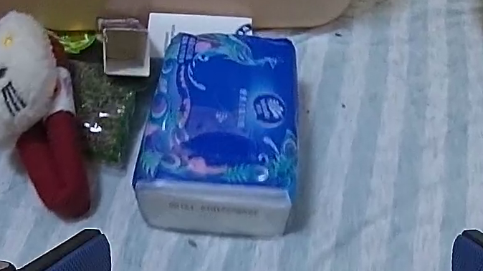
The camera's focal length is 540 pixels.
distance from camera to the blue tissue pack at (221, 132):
23.8 cm
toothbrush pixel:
not in frame
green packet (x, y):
(106, 121)
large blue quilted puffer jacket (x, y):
no large blue quilted puffer jacket in view
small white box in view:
1
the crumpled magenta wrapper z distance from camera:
crumpled magenta wrapper not visible
